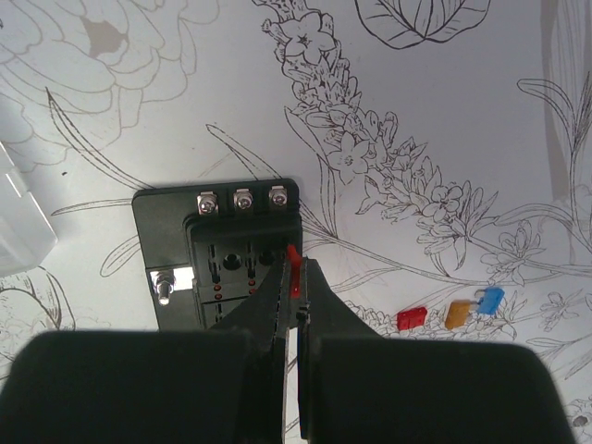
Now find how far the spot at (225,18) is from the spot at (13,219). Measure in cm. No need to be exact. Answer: 11
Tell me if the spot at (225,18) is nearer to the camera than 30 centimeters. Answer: yes
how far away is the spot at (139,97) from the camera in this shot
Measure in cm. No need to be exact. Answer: 14
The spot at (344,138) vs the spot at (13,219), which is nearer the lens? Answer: spot at (13,219)
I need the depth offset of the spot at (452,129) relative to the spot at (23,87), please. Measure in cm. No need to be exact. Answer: 5
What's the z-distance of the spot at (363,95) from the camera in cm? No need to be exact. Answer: 16
